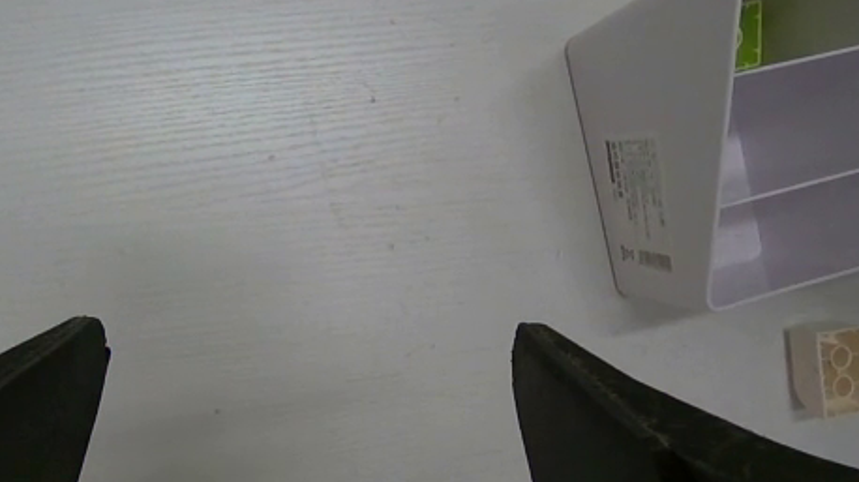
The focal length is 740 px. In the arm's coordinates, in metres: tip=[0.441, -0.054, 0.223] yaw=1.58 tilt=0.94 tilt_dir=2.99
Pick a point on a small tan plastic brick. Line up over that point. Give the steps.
Small tan plastic brick: at (826, 353)
Where the gripper would land: (230, 306)
Gap right in the image ≈ 0.318 m
Gap up in the image ≈ -0.028 m
Image right, in the arm's axes = (cos(yaw), sin(yaw)) = (cos(1.58), sin(1.58)) = (-0.009, 1.000)
Image up, in the arm's axes = (-sin(yaw), cos(yaw)) = (-1.000, -0.009)
Move = gap right × image right + gap up × image up = 0.318 × (-0.009, 1.000) + (-0.028) × (-1.000, -0.009) = (0.025, 0.318) m
New position = tip + move = (0.441, -0.054) + (0.025, 0.318) = (0.466, 0.264) m
Distance to move = √(0.025² + 0.318²) = 0.319 m
Lined up before moving (within 0.02 m)? 0.319 ≥ 0.02, so no
